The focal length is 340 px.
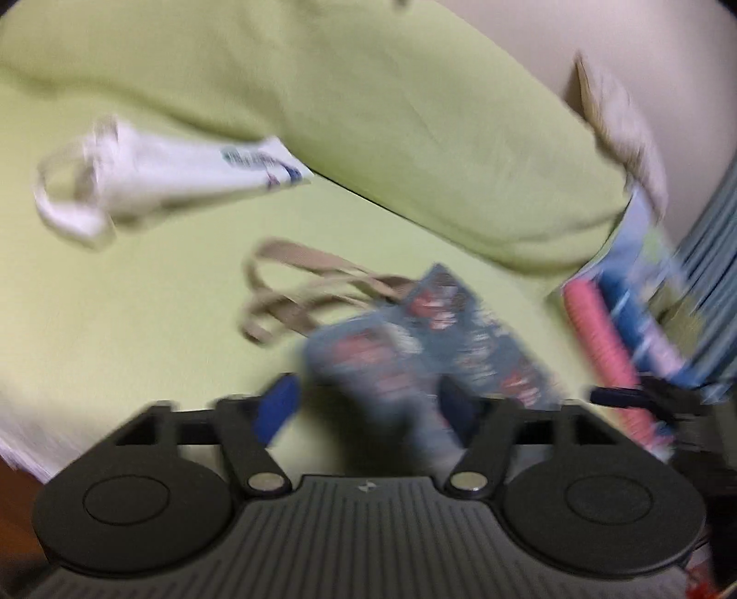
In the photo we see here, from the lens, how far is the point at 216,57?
18.67 inches

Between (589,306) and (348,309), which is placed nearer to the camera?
(348,309)

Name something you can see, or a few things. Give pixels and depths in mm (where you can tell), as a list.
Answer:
- blue floral shopping bag (429,341)
- white tote bag (171,175): 340 mm
- green sofa seat (138,300): 248 mm

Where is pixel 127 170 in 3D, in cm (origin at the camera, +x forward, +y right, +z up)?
(29.1, -27.4, 14.5)

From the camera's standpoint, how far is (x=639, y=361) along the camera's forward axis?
0.579 meters

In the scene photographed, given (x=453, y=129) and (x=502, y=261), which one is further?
(x=502, y=261)

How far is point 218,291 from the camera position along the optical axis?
0.301 meters

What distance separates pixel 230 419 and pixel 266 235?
0.350 m

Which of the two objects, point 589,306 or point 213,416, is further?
point 589,306

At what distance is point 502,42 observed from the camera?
698 millimetres

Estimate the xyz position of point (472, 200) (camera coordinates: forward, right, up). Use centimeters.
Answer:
(66.4, 20.5, 20.5)

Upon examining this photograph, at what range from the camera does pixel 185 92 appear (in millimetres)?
497

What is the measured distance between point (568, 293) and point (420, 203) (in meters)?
0.481

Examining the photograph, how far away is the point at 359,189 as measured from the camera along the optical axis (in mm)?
652

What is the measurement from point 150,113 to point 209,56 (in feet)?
0.525

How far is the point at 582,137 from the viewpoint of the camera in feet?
1.994

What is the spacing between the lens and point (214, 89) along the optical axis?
0.510 metres

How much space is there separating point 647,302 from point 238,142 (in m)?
1.270
